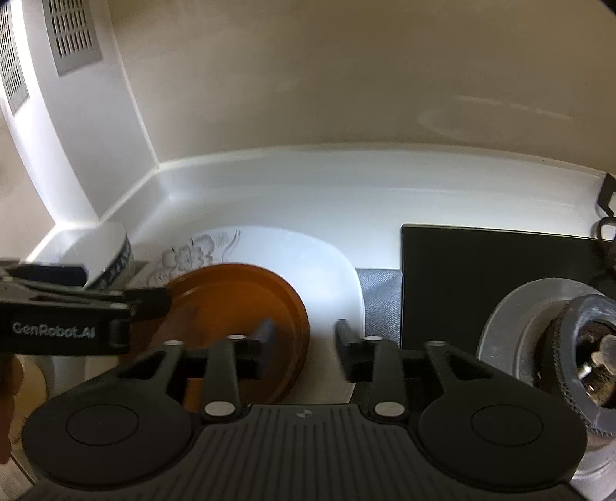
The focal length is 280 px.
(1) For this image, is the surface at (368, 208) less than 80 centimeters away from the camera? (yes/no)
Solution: yes
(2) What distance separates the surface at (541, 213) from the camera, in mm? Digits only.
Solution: 271
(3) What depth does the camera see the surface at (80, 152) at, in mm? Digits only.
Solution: 267
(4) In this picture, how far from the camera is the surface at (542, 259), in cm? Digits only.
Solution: 22
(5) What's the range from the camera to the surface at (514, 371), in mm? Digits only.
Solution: 153
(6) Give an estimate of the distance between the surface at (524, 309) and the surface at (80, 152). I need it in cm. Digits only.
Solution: 51
